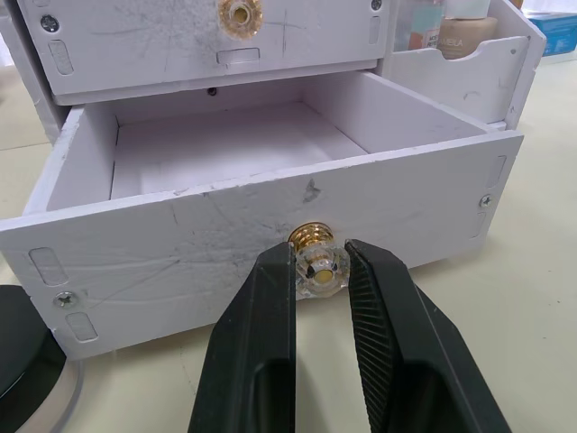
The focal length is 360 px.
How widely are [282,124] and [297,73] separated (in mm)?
63

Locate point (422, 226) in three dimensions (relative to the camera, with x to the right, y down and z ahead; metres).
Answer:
(0.045, 0.004, 0.116)

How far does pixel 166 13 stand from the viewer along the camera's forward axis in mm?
134

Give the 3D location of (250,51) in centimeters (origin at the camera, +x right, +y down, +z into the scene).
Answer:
(-1.5, -6.9, 15.1)

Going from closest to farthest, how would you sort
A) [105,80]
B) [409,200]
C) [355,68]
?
[409,200] → [105,80] → [355,68]

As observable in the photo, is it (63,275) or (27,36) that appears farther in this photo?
(27,36)

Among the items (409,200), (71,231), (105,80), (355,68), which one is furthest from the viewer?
(355,68)

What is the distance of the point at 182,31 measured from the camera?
138 mm

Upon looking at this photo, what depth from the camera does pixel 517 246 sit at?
152 millimetres

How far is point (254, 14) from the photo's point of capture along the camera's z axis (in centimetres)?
14.5

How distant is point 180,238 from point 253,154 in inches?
4.32

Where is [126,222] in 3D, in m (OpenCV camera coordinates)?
(-0.038, 0.002, 0.085)

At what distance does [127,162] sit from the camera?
0.187 metres

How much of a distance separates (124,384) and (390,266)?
8.8 centimetres

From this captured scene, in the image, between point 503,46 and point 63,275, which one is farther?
point 503,46

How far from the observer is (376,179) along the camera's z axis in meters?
0.100

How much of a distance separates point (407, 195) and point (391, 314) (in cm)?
5.1

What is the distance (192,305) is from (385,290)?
6.0 centimetres

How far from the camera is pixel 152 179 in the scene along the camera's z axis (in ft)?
0.570

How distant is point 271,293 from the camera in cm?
7.2

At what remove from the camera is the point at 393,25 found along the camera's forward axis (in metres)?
0.171

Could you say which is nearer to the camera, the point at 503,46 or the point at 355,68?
the point at 355,68

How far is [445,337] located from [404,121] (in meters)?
0.113
